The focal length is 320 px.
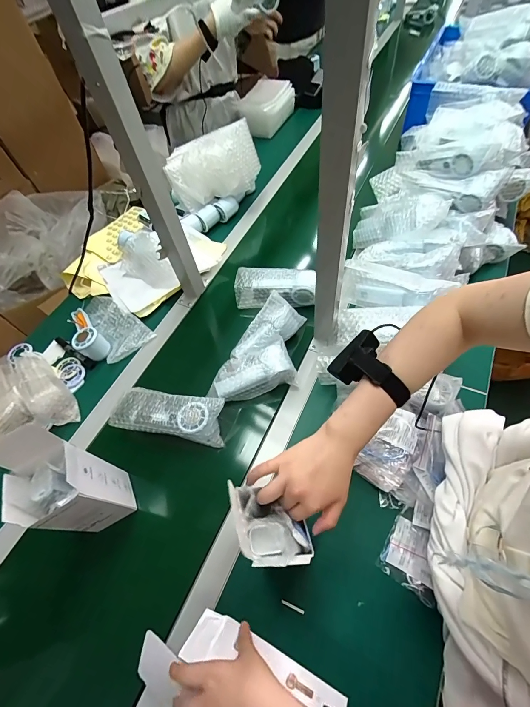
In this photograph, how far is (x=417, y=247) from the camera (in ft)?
2.106

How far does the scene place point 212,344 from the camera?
36.30 inches

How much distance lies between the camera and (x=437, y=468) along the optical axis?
0.500 m

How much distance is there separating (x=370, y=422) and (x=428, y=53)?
108.9 cm

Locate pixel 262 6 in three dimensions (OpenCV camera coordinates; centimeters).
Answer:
(-0.7, -88.6, 82.0)

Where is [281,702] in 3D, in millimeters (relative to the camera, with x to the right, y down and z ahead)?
(15, 319, 293)

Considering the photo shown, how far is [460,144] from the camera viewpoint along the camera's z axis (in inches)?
25.99

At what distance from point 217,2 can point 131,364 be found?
94.3 centimetres

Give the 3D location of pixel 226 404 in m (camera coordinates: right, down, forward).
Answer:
(-0.076, 0.103, 0.644)

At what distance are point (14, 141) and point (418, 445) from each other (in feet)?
6.587

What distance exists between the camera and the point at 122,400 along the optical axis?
23.89 inches

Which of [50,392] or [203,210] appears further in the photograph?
[203,210]

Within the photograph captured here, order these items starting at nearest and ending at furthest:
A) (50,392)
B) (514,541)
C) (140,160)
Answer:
(514,541) < (140,160) < (50,392)

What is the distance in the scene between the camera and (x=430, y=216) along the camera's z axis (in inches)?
24.72

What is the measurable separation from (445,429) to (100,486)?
52.3 centimetres

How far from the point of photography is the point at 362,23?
10.22 inches

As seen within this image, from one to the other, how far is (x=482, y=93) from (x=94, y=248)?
1.014 metres

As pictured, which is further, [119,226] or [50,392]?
[119,226]

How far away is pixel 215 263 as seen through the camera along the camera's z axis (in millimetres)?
815

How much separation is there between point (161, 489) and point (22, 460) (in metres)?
0.354

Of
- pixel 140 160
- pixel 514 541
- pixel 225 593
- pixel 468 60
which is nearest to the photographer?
pixel 514 541

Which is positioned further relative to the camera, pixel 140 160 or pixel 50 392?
pixel 50 392

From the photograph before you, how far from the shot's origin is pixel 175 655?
1.276ft
